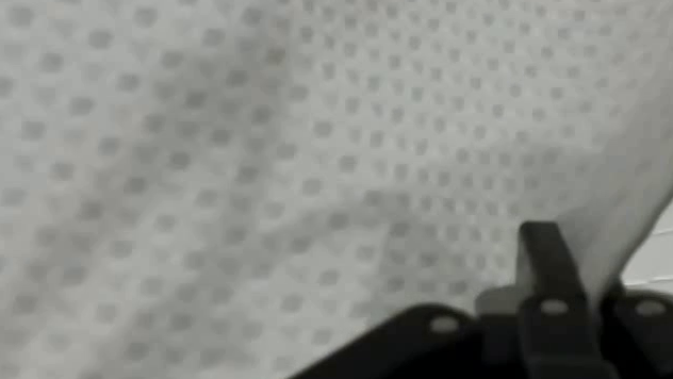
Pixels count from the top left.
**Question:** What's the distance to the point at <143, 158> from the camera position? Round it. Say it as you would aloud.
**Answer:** Seventeen centimetres

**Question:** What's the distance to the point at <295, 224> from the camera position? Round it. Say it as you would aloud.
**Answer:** Eighteen centimetres

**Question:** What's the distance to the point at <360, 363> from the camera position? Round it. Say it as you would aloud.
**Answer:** Eleven centimetres

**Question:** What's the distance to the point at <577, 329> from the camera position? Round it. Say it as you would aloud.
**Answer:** Twelve centimetres

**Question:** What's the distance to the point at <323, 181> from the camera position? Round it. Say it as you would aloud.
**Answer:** Eighteen centimetres

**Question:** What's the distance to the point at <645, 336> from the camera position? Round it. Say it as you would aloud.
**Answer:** Twelve centimetres

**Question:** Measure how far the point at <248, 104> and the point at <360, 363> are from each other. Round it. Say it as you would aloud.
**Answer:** Eight centimetres

